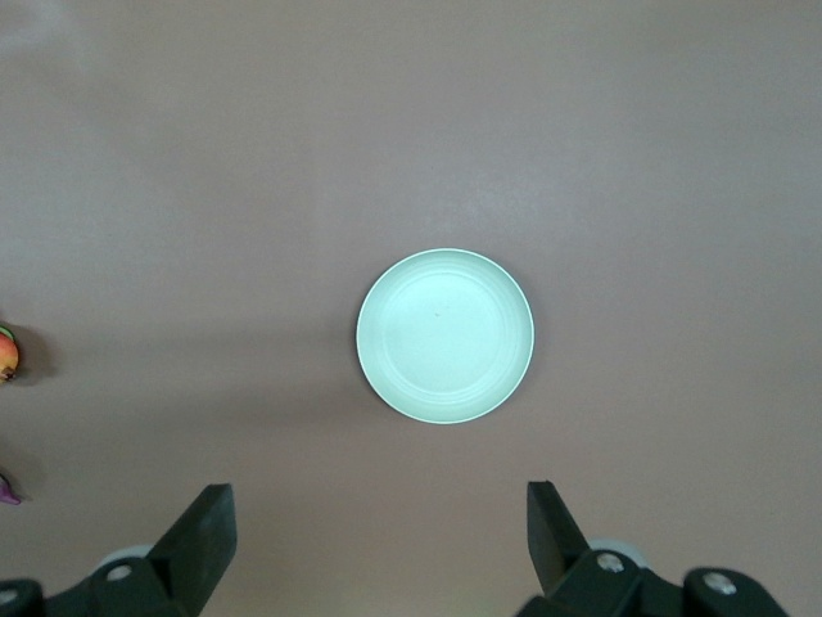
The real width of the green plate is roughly 22.5 cm.
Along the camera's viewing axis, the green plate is 64.4 cm out.
